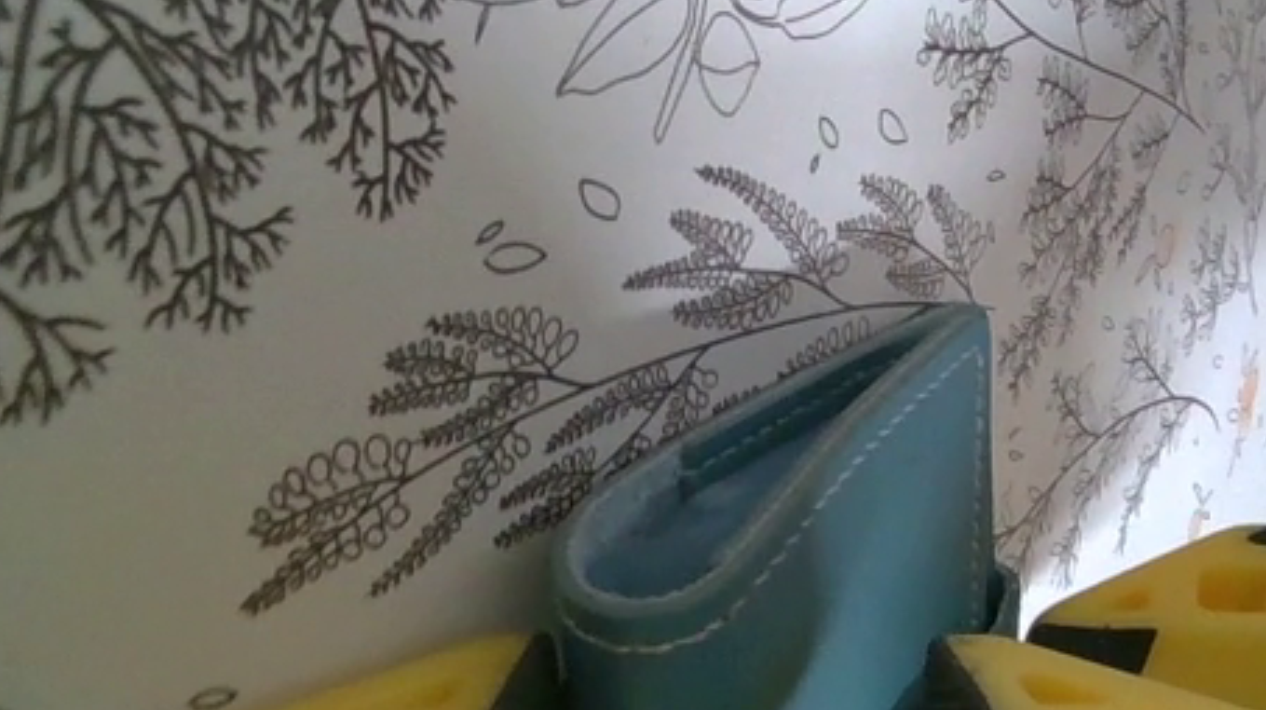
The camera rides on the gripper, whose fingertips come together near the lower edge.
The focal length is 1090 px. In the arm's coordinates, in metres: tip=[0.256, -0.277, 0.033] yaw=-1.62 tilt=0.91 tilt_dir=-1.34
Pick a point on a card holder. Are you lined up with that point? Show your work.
Card holder: pixel (772, 593)
Going straight down, the gripper lands at: (748, 685)
Gap right in the picture ~ 0.002 m
Gap up in the picture ~ 0.009 m
Picture right, in the arm's axes = (cos(yaw), sin(yaw)) = (cos(-1.62), sin(-1.62)) = (-0.049, -0.999)
Picture up, in the arm's axes = (-sin(yaw), cos(yaw)) = (0.999, -0.049)
Move = gap right * picture right + gap up * picture up = 0.002 * (-0.049, -0.999) + 0.009 * (0.999, -0.049) = (0.009, -0.002) m
New position = tip + move = (0.256, -0.277) + (0.009, -0.002) = (0.265, -0.279) m
Distance to move = sqrt(0.009**2 + (-0.002)**2) = 0.009 m
Lined up (within 0.02 m)? 0.009 < 0.02, so yes
